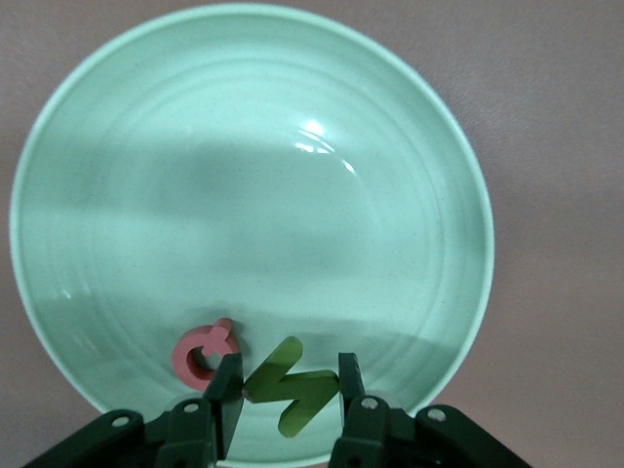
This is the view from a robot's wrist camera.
Operator: The green plate near (254, 146) from the point at (180, 57), distance? Answer in a sentence.
Robot: The estimated distance from the point at (180, 57) to the green plate near (254, 146) is 4.5 centimetres.
Operator: How far is it from the point at (129, 416) over to the point at (545, 384)? Answer in a sentence.
Robot: Going straight from the point at (129, 416) to the point at (545, 384) covers 19.0 centimetres.
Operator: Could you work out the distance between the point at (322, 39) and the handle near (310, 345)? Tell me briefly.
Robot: I don't see the handle anywhere in the frame.
Operator: green zigzag letter visible?
Robot: yes
